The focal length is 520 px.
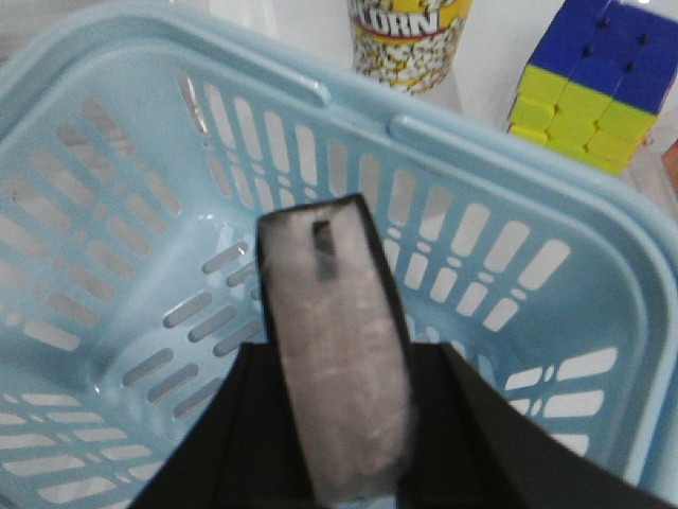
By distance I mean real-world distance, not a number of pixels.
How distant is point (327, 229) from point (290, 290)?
13 millimetres

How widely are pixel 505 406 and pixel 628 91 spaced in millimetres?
320

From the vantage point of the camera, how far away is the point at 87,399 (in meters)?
0.35

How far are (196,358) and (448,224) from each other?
20.5 cm

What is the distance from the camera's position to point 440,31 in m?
0.39

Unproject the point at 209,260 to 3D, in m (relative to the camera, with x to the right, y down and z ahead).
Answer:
(-0.096, 0.014, 0.395)

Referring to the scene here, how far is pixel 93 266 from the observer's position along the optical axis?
0.33m

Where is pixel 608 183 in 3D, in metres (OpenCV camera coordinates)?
(0.107, -0.023, 0.206)

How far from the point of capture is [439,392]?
101 mm

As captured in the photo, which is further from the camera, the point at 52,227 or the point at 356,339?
the point at 52,227

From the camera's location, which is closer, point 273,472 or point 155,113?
point 273,472

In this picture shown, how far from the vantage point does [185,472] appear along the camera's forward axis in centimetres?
7.9

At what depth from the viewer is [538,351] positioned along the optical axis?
0.29 meters

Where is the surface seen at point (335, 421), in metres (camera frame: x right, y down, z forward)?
(0.000, 0.030, 0.087)

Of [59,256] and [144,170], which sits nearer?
[59,256]

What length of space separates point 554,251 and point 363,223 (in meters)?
0.17

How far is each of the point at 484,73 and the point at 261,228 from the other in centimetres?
42.0

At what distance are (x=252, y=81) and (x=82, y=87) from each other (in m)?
0.09

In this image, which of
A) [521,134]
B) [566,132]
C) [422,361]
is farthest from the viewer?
[521,134]

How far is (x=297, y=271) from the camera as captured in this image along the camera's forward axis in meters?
0.10

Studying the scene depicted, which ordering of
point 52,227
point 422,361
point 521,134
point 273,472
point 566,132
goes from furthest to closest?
1. point 521,134
2. point 566,132
3. point 52,227
4. point 422,361
5. point 273,472

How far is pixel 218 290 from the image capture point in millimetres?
386

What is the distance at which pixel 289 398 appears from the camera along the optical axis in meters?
0.09
